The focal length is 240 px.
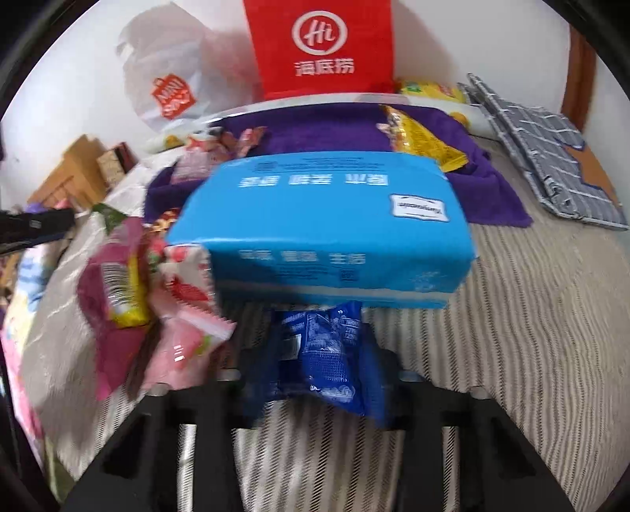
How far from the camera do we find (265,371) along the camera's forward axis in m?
0.080

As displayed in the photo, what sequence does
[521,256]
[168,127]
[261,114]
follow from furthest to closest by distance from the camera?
[168,127], [261,114], [521,256]

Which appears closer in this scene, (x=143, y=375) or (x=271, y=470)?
(x=271, y=470)

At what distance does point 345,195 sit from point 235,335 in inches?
3.94

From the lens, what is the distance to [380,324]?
0.427 ft

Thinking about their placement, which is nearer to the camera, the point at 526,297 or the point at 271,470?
the point at 271,470

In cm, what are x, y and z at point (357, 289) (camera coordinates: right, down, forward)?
(1.8, 1.0, 11.9)

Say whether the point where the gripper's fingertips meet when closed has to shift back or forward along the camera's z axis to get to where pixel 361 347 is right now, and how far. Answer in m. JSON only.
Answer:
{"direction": "back", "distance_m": 0.033}

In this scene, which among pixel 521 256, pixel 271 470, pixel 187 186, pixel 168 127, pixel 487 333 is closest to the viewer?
pixel 271 470

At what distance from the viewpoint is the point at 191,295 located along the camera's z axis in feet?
0.337

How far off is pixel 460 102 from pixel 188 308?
481mm

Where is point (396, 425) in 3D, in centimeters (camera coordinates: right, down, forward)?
(2.3, 4.8, 6.0)

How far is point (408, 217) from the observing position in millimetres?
98

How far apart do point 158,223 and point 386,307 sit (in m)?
0.185

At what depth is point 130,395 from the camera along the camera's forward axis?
111 mm

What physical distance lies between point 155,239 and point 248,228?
6.3 centimetres

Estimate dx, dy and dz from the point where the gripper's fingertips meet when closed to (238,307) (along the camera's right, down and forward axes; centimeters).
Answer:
(-5.3, -1.2, 1.6)

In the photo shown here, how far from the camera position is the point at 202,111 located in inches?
13.15

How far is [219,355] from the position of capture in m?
0.126

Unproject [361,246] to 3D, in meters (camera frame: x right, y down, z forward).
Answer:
(0.016, -0.009, 0.096)

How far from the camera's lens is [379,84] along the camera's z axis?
0.297 m

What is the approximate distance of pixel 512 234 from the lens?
16.0 cm

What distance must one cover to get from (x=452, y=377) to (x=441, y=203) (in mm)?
89

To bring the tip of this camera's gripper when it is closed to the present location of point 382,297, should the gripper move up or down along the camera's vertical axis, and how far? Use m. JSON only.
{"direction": "up", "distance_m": 0.021}

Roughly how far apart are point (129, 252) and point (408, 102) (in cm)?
37.1

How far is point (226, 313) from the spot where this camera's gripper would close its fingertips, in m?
0.062
